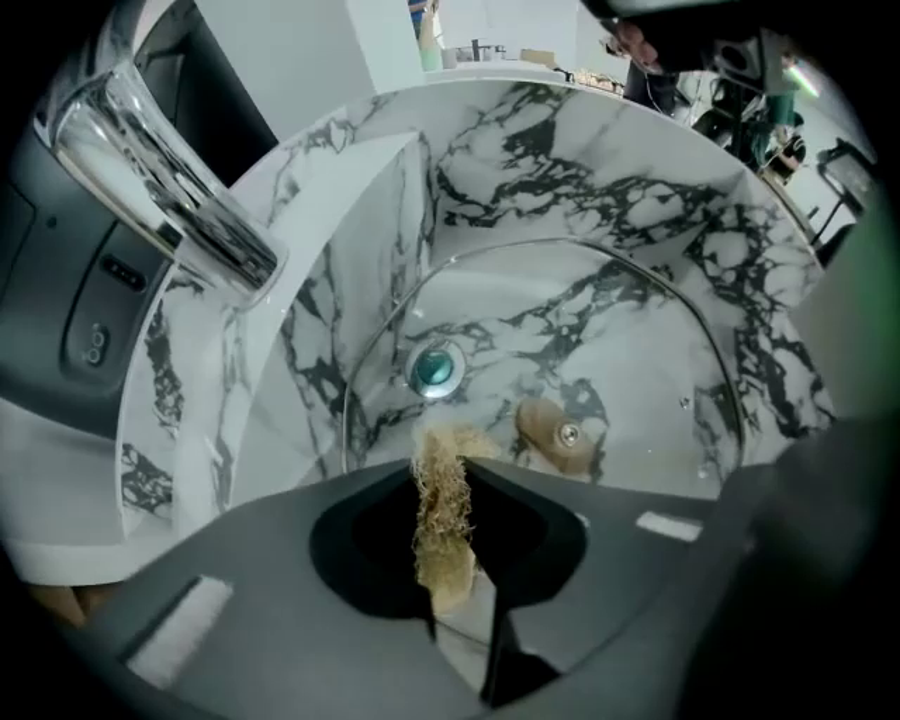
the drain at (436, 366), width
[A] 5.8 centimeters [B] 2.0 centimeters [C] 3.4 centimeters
[A] 5.8 centimeters
